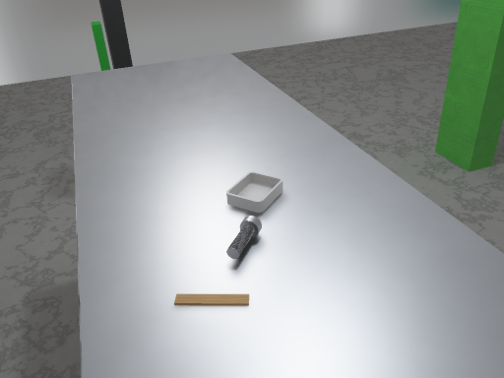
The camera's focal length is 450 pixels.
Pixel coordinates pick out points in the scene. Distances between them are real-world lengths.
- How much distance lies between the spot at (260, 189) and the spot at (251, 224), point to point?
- 5.5 inches
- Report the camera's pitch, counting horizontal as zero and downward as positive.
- 31 degrees
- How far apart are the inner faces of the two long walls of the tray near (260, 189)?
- 2.5 inches
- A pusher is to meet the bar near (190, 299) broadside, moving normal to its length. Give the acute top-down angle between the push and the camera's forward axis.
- 3 degrees
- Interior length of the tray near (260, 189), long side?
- 3.1 inches
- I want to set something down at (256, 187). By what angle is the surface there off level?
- 1 degree
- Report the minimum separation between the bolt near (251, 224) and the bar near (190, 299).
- 2.5 inches
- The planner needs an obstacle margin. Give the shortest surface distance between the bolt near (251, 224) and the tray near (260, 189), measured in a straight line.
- 2.0 inches
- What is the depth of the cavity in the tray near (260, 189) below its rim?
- 0.7 inches
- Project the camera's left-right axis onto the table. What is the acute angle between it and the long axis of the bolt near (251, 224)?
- 68 degrees
